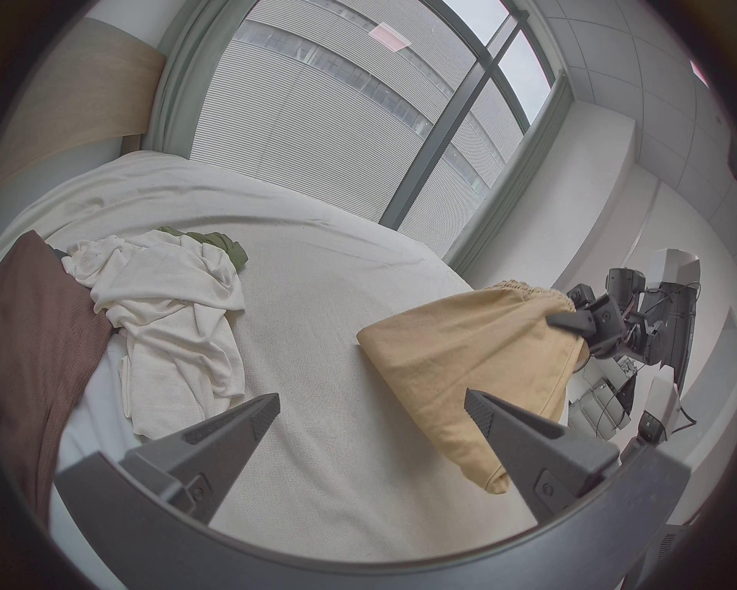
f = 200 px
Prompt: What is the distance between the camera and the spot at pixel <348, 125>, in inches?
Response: ~36.9 inches

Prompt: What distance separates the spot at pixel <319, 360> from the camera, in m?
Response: ~0.251 metres

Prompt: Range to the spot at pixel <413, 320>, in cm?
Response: ~27.6 centimetres

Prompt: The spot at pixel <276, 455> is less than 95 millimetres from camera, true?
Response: nope

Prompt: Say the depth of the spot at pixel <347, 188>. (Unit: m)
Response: ~1.190 metres

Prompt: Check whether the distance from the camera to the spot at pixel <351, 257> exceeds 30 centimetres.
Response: yep

